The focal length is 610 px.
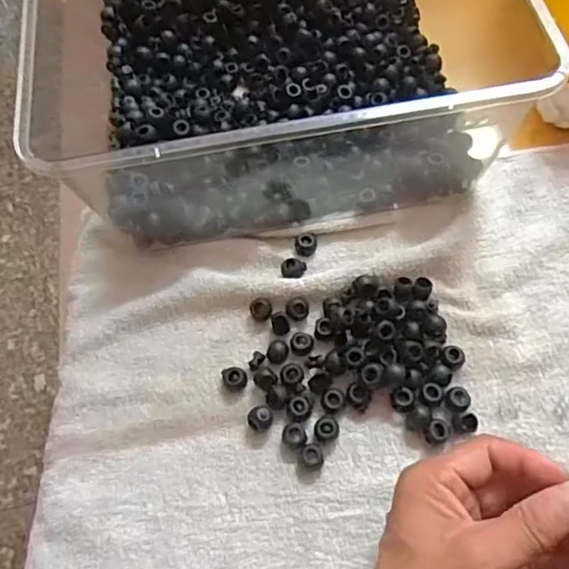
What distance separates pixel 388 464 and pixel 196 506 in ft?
0.387

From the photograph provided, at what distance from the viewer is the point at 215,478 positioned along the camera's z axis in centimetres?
37.9

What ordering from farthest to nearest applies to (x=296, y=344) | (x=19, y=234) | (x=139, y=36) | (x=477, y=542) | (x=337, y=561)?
(x=19, y=234), (x=139, y=36), (x=296, y=344), (x=337, y=561), (x=477, y=542)

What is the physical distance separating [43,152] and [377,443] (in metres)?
1.002

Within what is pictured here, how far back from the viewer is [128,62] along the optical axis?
49.4cm

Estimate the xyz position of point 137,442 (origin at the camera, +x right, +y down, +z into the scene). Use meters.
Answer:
(-0.092, 0.099, 0.391)

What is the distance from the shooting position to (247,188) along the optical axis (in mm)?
440

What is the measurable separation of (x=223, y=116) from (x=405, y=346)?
23.1 cm

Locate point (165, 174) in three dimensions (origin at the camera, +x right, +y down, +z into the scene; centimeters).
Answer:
(-8.5, -7.9, 43.7)

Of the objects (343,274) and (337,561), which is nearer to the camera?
(337,561)

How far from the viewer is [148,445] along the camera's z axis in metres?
0.390

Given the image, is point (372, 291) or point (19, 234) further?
point (19, 234)

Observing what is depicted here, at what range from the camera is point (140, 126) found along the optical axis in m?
0.452

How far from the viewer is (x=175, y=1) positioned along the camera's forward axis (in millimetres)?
511

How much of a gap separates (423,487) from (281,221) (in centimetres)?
20.5

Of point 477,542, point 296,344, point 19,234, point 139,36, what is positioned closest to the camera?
point 477,542

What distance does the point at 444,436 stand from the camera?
0.373 m

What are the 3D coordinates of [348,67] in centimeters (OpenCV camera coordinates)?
(5.2, -17.5, 48.5)

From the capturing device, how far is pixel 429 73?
473 millimetres

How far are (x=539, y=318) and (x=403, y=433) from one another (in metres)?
0.122

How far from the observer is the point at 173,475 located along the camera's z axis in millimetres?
380

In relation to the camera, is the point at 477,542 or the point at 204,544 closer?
the point at 477,542

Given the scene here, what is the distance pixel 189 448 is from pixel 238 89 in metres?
0.291
